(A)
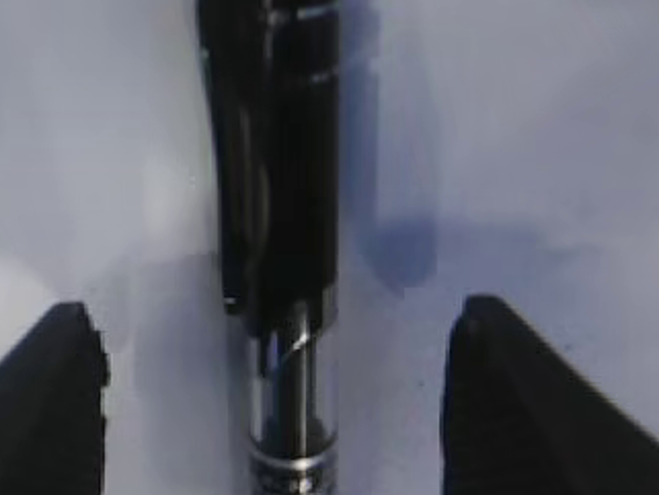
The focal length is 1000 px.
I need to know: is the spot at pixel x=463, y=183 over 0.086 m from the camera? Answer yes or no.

Yes.

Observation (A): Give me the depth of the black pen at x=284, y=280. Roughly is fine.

Maybe 0.12 m.

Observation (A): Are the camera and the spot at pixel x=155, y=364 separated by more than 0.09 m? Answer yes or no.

Yes.

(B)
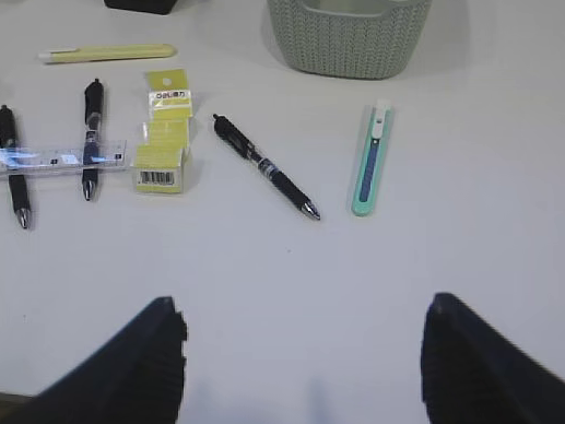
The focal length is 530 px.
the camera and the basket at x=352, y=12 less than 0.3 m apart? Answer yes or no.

No.

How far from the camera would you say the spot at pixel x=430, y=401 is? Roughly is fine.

0.11 m.

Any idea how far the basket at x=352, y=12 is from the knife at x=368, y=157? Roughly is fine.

Roughly 0.12 m in a straight line.

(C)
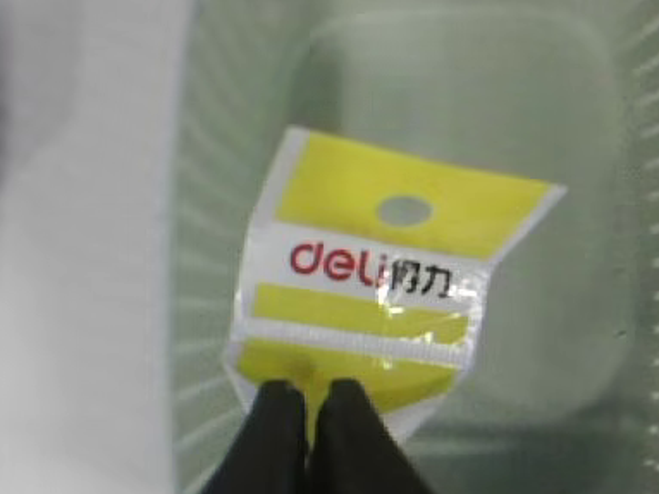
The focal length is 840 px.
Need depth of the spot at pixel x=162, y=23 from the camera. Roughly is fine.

I'd say 0.30 m.

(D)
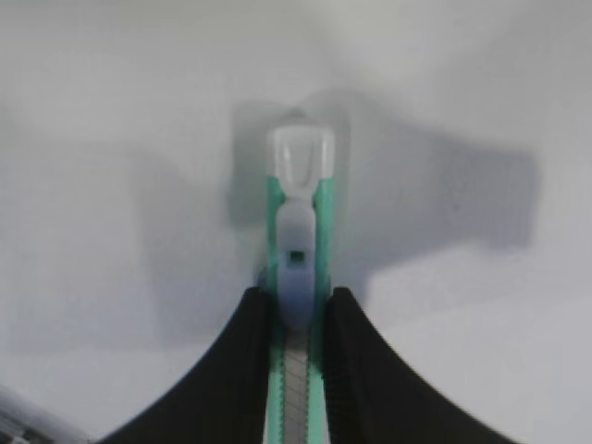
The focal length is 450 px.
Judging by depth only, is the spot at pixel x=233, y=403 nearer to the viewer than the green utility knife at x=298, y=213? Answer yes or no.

Yes.

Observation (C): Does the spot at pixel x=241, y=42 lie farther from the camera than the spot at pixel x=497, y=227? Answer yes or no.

Yes.

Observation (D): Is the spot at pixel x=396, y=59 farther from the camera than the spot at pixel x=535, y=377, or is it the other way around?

the spot at pixel x=535, y=377

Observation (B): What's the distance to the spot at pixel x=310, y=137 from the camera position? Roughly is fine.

That's 0.47 m.

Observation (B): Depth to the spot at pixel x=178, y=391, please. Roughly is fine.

0.12 m or so.

